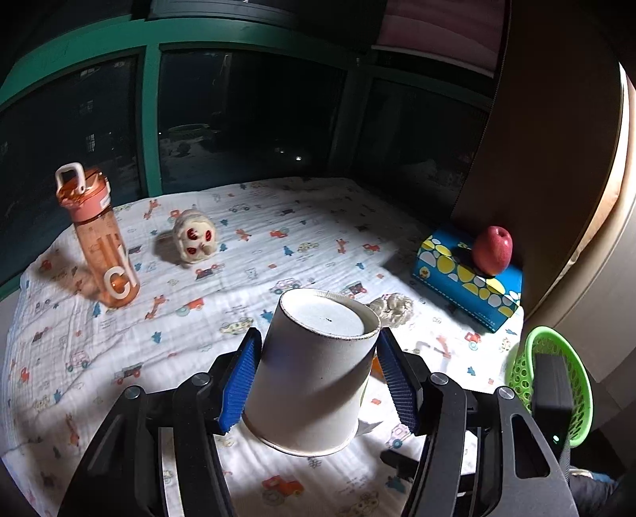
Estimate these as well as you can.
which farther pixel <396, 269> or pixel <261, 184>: pixel <261, 184>
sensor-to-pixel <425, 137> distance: 23.9 inches
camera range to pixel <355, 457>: 8.5 inches
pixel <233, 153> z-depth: 22.0 inches
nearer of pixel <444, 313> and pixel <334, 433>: pixel <334, 433>
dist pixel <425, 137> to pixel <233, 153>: 21.8 inches
